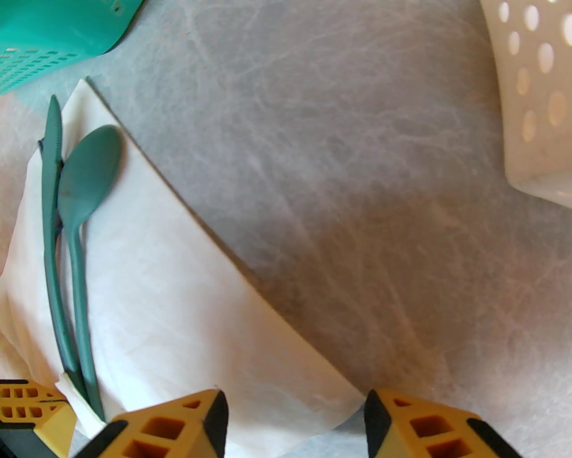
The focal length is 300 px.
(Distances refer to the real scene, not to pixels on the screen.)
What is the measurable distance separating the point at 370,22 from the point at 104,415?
0.736 feet

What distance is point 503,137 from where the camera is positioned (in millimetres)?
76

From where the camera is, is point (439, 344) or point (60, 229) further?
point (60, 229)

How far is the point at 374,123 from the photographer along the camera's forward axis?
86 mm

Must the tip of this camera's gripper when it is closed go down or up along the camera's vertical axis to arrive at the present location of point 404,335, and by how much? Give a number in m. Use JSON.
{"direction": "up", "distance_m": 0.020}

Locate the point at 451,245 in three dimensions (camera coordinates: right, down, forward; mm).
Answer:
(50, 0, 84)

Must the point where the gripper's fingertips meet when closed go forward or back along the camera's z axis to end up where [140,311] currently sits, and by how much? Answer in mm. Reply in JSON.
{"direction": "forward", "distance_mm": 18}

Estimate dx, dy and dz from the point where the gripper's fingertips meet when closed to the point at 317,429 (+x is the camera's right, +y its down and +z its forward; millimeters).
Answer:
(8, 20, 7)

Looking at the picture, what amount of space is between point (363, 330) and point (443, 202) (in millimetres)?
48

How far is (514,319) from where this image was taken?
0.263 ft

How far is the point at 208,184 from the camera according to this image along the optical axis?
9.9 cm

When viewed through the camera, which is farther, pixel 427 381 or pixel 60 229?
pixel 60 229

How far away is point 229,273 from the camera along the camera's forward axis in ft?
0.325

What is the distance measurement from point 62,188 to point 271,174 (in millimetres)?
92

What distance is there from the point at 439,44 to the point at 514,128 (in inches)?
1.72

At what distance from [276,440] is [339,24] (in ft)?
0.527

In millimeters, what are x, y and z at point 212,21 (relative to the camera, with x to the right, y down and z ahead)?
(-33, -95, 95)

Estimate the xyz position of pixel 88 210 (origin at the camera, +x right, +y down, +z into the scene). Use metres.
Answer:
(-0.082, -0.014, 0.099)

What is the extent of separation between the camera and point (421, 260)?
0.086 metres

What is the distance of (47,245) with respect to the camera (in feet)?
0.344

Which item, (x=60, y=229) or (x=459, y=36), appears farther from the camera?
(x=60, y=229)

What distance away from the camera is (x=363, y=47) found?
0.084m

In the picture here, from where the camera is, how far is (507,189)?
0.078 meters

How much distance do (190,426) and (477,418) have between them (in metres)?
0.079

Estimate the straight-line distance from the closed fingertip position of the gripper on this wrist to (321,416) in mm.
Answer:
17
